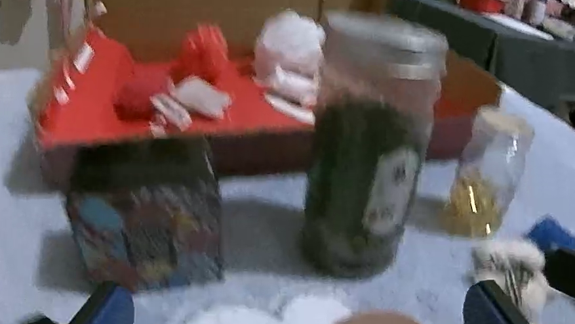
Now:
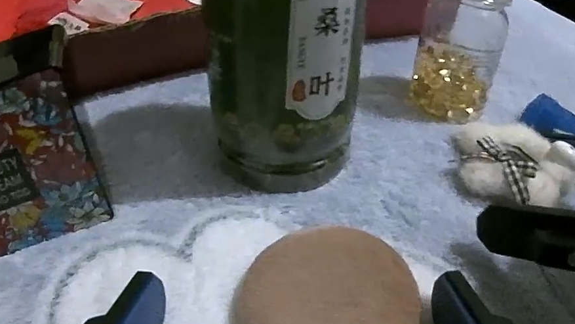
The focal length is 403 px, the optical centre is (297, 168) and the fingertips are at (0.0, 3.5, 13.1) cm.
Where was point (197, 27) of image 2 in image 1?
[292, 145]
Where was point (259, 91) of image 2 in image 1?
[345, 211]
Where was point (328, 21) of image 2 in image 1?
[399, 171]
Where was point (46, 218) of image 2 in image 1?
[174, 275]
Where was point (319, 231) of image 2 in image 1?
[372, 310]
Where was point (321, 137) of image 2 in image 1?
[380, 246]
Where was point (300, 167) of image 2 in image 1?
[362, 264]
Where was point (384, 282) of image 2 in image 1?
out of view
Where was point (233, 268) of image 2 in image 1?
out of view
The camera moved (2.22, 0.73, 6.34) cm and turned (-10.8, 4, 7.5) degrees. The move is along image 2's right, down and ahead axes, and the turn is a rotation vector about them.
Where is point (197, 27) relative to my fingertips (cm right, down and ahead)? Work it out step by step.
Same point in image 1: (292, 145)
Lens distortion: too large to triangulate
Depth by eye ≈ 19.2 cm
Right of the camera ≈ -5.1 cm
Down from the camera ≈ -7.2 cm
From the fingertips = (right, down, depth) − fingertips = (-5.1, -7.2, 19.2) − (0.0, 3.5, 13.1) = (-5.1, -10.7, 6.1) cm
Is that point where the fingertips would close? no
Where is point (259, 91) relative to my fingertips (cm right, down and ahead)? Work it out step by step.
Same point in image 1: (345, 211)
Lens distortion: small
Corrected for the turn = (345, 211) rotated by (10.8, -4, -7.5) degrees = (317, 130)
Shift in x = 317 − 259 = 58 px
Pixels from centre = 317 − 297 = 20 px
Depth = (focal length × move right − pixels from centre × move ahead) / shift = (403 × 2.22 − 20 × 6.34) / 58 = (894.66 − 126.8) / 58 = 767.86 / 58 = 13.2 cm
Right of the camera = (x − centre x) × depth / focal length = (259 − 297) × 13.2 / 403 = -1.2 cm
Down from the camera = (y − centre y) × depth / focal length = (91 − 168) × 13.2 / 403 = -2.5 cm
From the fingertips = (right, down, depth) − fingertips = (-1.2, -2.5, 13.2) − (0.0, 3.5, 13.1) = (-1.2, -6.0, 0.1) cm
Is that point where the fingertips would close? no
